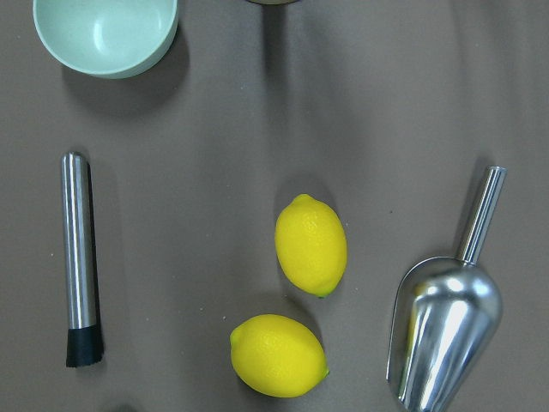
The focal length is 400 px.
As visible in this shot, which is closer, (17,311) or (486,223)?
(486,223)

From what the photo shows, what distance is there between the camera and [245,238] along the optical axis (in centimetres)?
39.8

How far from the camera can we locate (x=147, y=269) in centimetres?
40.0

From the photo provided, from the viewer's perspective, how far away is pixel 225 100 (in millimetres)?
409

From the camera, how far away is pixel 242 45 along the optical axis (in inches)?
16.22

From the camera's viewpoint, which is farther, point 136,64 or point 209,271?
point 209,271

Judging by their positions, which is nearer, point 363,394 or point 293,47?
point 363,394

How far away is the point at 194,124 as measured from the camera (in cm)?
40.8

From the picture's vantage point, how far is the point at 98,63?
397 mm

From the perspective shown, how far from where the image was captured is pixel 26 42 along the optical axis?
42.1 cm

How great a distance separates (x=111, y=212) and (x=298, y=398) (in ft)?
0.86

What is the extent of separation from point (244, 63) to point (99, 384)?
0.35m

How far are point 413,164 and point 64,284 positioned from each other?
0.37 m

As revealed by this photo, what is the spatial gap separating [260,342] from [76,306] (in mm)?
183

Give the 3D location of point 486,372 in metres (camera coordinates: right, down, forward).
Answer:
(0.203, 0.161, 0.380)

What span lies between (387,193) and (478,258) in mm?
108

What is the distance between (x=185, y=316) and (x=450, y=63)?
1.209ft

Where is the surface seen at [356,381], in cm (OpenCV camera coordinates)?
(7.8, 17.1, 38.4)

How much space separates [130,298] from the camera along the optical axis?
398 mm

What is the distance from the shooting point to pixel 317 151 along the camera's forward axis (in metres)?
0.40

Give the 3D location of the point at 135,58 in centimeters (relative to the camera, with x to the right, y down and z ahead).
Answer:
(-14.5, -15.0, 40.8)
